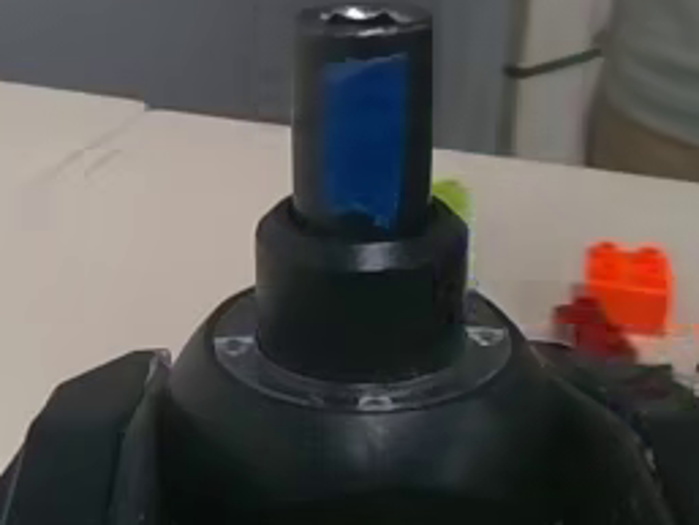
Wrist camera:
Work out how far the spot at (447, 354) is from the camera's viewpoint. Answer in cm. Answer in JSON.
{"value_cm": 8.2}

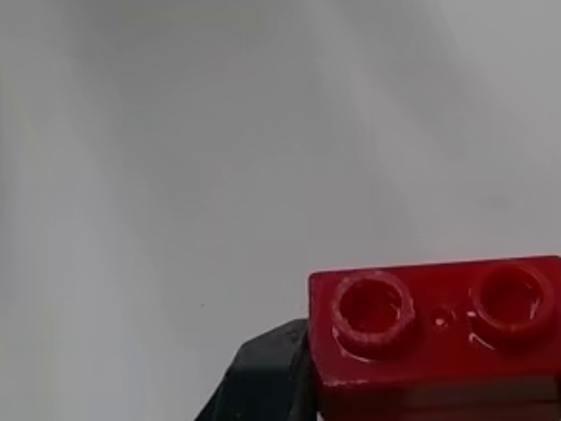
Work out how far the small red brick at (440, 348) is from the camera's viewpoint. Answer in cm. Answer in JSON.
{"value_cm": 8.4}

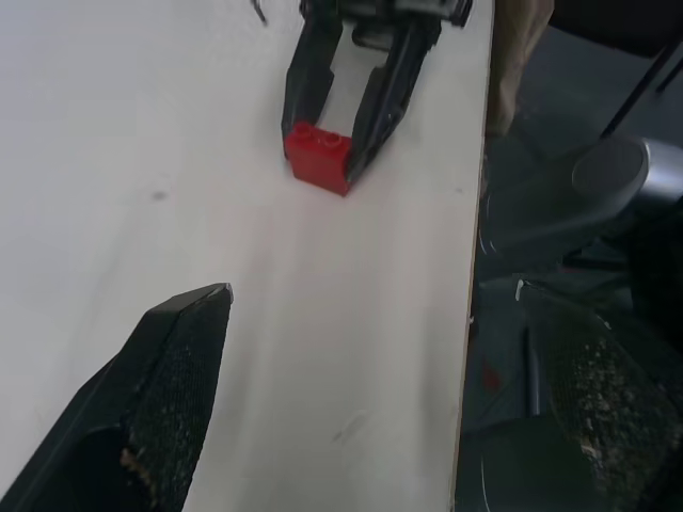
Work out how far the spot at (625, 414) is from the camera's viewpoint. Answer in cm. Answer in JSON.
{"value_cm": 6.5}

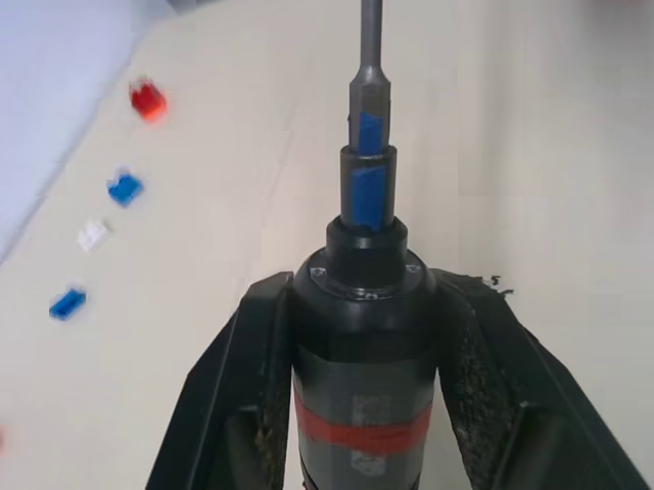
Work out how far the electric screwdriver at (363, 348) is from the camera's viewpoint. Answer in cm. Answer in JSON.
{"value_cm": 7.6}

